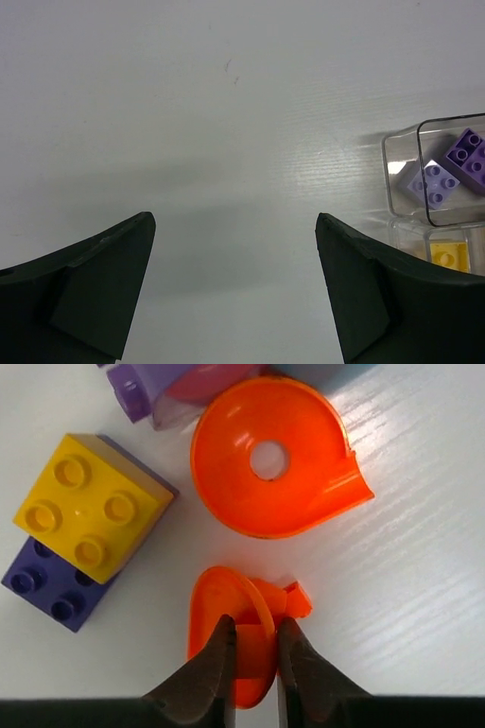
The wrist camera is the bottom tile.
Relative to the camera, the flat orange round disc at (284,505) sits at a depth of 0.132 meters.
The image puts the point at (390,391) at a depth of 0.135 meters.
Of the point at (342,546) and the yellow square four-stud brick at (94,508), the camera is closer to the yellow square four-stud brick at (94,508).
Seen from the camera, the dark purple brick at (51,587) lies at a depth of 0.146 meters.
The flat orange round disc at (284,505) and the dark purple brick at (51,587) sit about 0.084 meters from each other.
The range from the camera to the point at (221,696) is 0.078 meters.
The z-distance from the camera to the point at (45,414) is 0.142 meters.
